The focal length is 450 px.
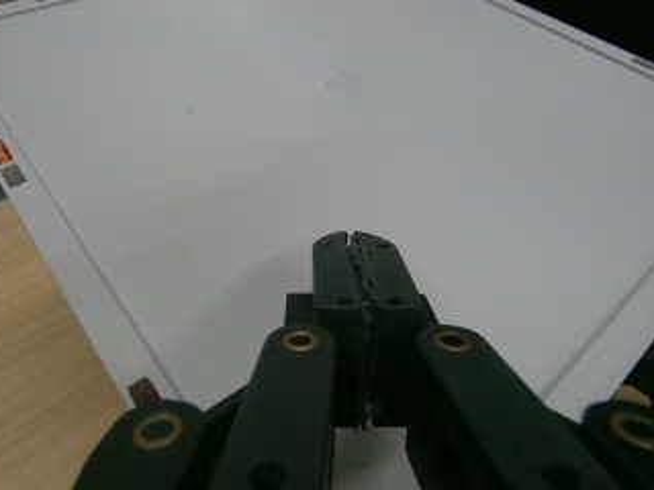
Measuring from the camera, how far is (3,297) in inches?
11.17

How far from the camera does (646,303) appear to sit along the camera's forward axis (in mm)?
118

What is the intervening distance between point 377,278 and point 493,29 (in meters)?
0.18

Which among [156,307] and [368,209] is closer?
[156,307]

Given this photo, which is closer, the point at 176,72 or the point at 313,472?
the point at 313,472

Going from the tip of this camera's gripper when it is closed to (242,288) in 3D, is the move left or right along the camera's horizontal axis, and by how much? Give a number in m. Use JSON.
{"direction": "left", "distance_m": 0.025}

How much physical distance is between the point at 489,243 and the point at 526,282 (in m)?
0.01

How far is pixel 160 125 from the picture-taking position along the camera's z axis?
0.485 ft

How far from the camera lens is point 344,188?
0.14 meters

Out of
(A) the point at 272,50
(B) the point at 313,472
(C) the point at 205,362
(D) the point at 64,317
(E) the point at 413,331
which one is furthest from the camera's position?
(D) the point at 64,317

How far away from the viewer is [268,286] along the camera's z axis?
0.11 m

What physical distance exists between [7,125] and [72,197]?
42 millimetres

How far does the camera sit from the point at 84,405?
0.811 feet

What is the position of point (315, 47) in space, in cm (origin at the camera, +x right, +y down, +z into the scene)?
(-0.5, -8.3, 18.7)

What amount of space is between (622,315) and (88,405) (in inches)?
10.27

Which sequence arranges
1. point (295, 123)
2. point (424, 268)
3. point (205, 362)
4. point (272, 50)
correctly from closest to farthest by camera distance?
1. point (205, 362)
2. point (424, 268)
3. point (295, 123)
4. point (272, 50)

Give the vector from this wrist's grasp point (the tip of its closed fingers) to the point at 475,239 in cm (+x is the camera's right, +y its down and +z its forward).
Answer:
(3.9, -0.9, 1.6)

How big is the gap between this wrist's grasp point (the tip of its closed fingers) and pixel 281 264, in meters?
0.02

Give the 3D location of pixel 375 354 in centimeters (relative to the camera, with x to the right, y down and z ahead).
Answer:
(0.8, 1.9, 7.8)

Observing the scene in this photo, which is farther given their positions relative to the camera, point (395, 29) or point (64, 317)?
point (64, 317)

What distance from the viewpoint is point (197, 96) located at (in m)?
0.16

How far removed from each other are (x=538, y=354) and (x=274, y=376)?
0.244 ft

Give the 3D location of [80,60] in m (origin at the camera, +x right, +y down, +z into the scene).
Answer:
(-0.095, -0.072, 0.166)

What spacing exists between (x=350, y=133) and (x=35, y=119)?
106 mm

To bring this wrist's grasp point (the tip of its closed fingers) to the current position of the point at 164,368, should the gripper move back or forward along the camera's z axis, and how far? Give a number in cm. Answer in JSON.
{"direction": "back", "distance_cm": 1.7}

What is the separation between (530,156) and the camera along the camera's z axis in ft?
0.51

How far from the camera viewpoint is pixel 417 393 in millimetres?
73
